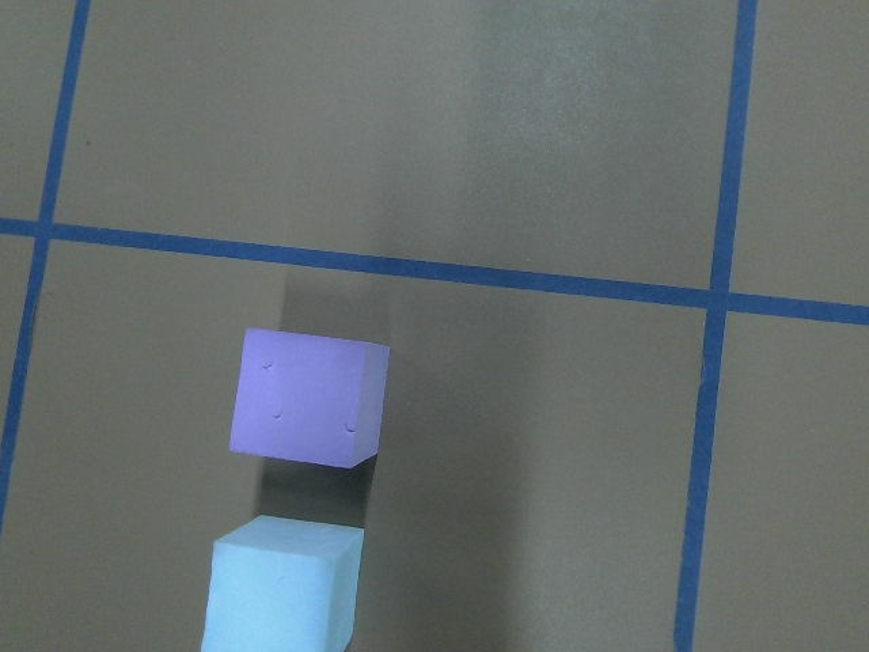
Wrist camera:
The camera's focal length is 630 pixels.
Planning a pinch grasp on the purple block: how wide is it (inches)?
To fit around the purple block, the fingers should spread 3.0 inches.

